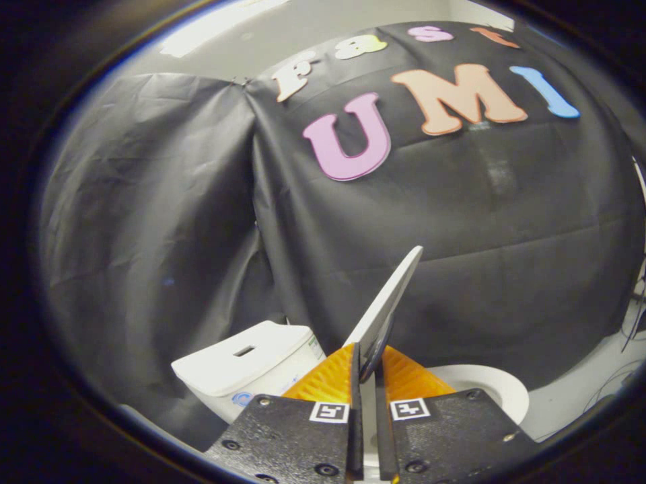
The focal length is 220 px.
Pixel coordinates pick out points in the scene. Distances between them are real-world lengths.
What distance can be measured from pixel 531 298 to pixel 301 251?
0.711m

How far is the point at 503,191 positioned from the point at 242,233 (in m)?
0.776

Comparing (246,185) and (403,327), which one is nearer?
(403,327)

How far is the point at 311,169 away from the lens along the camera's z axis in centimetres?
75.8

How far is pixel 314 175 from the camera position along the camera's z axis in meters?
0.750

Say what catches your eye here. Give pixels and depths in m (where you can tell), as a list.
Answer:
- toilet lid [386,302]
- bowl [493,390]
- tank [247,363]: 0.377 m

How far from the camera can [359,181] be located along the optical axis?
24.71 inches

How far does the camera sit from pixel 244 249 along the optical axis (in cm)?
67.6

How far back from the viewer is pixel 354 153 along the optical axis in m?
0.630

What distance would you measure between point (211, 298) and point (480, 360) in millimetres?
785

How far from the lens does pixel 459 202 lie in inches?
17.45

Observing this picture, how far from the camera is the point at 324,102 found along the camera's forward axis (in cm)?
68.9

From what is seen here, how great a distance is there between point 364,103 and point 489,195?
52.5 cm

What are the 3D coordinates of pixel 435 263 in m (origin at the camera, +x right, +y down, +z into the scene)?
(0.280, 0.063, 0.489)

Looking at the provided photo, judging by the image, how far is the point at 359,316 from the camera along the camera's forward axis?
0.632m

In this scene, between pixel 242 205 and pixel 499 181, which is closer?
pixel 499 181

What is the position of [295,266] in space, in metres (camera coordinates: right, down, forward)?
(-0.091, 0.091, 0.703)

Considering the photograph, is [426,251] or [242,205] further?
[242,205]
